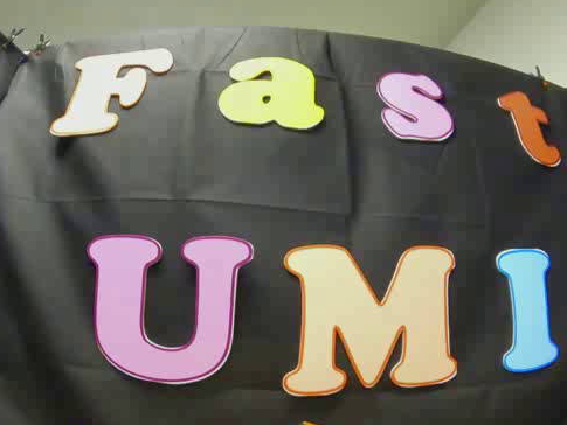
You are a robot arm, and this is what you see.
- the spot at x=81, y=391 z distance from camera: 21.6 inches
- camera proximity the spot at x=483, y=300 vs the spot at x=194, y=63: the spot at x=483, y=300
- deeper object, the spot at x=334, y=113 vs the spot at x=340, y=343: the spot at x=334, y=113
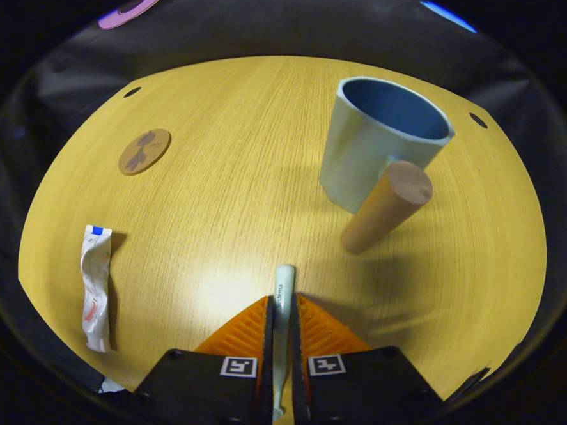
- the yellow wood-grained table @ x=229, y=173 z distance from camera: 8.0 inches
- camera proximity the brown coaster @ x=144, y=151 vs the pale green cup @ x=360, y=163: the pale green cup
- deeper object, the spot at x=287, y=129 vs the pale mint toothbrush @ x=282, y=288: the spot at x=287, y=129
